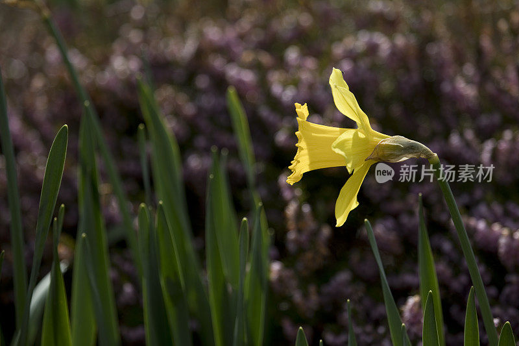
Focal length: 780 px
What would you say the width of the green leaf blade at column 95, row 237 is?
1.2 centimetres
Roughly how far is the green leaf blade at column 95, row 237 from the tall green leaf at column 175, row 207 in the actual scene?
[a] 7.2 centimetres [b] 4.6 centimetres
[a]
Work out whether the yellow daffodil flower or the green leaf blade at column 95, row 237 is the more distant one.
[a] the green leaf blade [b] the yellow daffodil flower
[a]
